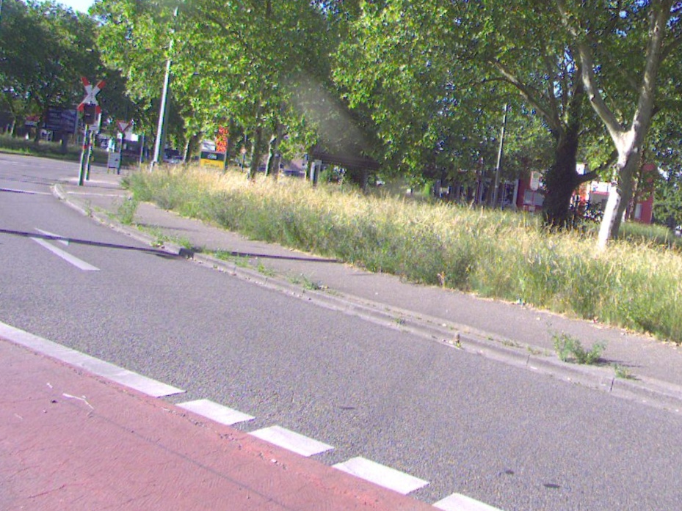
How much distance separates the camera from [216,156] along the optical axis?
54167mm

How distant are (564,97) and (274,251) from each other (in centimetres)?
2196

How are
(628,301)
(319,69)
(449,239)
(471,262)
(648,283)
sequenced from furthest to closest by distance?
(319,69)
(449,239)
(471,262)
(648,283)
(628,301)

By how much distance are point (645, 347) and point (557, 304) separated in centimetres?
186

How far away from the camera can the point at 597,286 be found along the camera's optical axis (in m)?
10.3

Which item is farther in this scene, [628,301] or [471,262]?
[471,262]

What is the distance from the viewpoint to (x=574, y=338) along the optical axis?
8.09 meters

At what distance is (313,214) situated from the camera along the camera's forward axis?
1520 centimetres

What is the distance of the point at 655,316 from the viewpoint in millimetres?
8679

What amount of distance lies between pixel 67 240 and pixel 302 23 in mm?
15500

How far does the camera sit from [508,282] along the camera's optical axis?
11077 mm

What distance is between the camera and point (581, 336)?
849 cm

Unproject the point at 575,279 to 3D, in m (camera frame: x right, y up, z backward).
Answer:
(3.41, -0.37, -10.24)

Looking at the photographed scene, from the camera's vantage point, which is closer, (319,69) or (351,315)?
(351,315)

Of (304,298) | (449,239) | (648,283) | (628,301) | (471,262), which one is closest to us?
(628,301)

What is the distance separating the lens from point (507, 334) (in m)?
8.36

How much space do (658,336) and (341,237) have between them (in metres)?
6.63

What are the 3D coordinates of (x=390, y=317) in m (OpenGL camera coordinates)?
(0.63, -0.73, -9.07)

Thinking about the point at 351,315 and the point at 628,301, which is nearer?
the point at 628,301

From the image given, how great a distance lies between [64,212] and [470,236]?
1168 centimetres

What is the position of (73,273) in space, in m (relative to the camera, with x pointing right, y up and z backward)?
(-3.39, -0.20, -10.32)

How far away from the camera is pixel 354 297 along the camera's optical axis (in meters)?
10.2

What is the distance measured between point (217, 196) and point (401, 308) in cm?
1043
